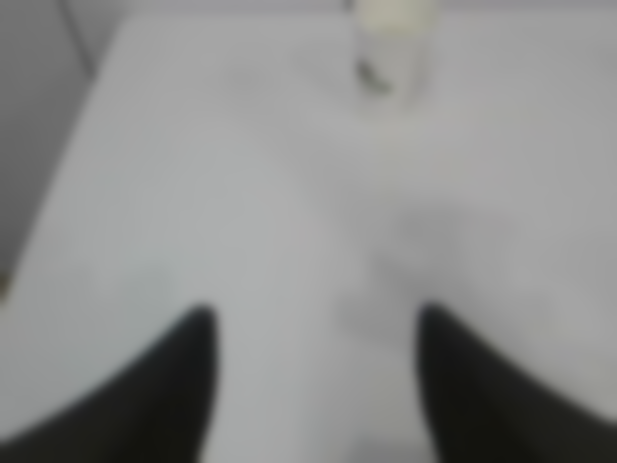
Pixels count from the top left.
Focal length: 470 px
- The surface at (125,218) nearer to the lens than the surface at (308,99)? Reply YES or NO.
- YES.
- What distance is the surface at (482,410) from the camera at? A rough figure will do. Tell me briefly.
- About 0.08 m.
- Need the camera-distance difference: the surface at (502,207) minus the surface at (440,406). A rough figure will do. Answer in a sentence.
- Depth difference is 0.35 m.
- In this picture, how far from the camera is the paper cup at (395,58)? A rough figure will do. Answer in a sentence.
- I'd say 0.45 m.
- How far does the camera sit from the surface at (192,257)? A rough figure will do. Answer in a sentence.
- Its depth is about 0.42 m.
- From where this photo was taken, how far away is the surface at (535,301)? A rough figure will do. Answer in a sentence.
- I'd estimate 0.39 m.
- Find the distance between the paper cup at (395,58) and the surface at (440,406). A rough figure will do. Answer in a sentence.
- I'd say 0.40 m.
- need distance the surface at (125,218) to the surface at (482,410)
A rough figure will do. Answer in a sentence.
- My estimate is 0.42 m.
